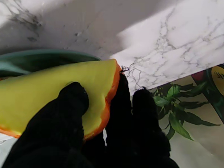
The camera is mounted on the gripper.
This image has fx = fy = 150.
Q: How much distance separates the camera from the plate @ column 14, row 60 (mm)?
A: Approximately 120 mm.
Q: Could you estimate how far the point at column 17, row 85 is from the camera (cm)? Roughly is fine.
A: It's about 11 cm away.
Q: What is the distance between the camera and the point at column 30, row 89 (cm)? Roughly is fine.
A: Roughly 10 cm from the viewpoint.
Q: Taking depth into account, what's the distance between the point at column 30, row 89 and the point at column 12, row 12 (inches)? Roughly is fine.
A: It comes to 2 in.
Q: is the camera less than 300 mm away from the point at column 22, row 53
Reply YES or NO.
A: YES
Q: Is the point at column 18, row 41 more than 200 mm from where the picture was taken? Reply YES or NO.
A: NO
